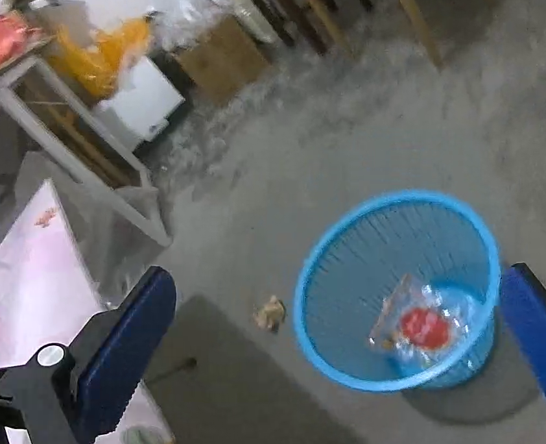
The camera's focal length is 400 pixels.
Checking: how far is the surface at (327, 159) from my camera right now in metres?
Answer:
0.99 metres
From the camera, how far is the surface at (444, 424) in metres?
Answer:
0.49 metres
What's the distance between the surface at (327, 159) and the surface at (374, 3) in metres?
Answer:
0.78 metres
At what distance from the camera does the surface at (176, 152) appear in metres?
Answer:
1.57 metres
